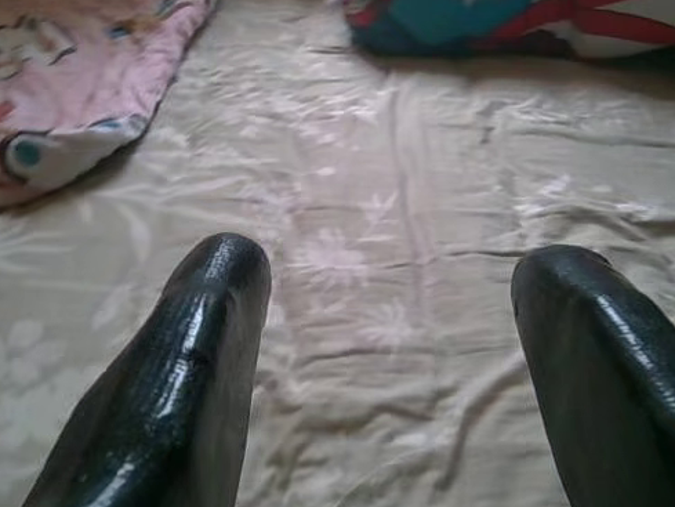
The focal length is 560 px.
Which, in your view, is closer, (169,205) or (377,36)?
(169,205)

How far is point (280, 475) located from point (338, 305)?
0.583ft

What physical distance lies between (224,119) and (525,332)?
0.749 metres

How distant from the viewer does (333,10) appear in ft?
3.744

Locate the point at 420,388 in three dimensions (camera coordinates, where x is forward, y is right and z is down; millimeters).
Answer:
(474, 70, 116)

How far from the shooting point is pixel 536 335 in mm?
95

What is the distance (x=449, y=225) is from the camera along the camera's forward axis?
647 millimetres

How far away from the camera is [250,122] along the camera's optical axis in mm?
791

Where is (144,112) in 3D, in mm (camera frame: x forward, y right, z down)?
(737, -259, -188)

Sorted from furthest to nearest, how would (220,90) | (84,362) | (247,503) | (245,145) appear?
(220,90), (245,145), (84,362), (247,503)

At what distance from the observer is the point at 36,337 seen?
1.586 ft

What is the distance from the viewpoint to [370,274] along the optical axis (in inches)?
22.75

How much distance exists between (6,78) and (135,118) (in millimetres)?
237

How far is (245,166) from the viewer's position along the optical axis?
0.710 metres

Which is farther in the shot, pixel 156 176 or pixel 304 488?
pixel 156 176

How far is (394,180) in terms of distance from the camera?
2.318ft

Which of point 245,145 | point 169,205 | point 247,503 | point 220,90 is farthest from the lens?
point 220,90

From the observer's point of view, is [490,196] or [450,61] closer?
[490,196]

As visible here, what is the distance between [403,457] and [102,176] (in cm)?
48.0

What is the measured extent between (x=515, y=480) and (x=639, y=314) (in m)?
0.393

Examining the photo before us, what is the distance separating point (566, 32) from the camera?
967 mm

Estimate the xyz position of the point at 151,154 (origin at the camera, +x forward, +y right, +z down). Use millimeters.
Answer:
(713, -241, -128)

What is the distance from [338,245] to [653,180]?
46.3cm
